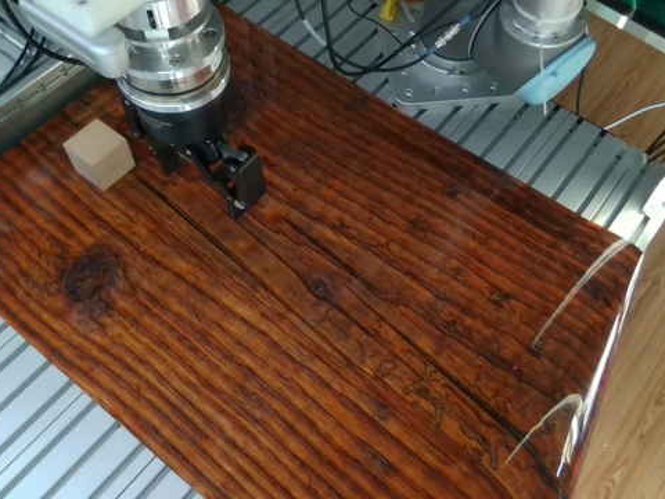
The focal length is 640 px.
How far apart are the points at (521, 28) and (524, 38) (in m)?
0.013
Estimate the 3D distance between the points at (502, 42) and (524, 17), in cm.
5.9
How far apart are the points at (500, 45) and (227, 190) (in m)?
0.496
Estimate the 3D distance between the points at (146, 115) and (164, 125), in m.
0.016
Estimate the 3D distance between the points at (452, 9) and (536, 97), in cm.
17.6
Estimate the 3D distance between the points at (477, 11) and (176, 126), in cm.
56.1
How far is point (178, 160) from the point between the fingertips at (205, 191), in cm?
4.6
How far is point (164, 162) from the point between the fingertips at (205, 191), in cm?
5.0
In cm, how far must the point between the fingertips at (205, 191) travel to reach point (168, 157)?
5.0
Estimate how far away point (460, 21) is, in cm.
91.5
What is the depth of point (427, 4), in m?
0.957
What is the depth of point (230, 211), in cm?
61.3
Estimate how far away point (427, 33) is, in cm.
98.4
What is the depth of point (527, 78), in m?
0.873
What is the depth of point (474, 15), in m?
0.900
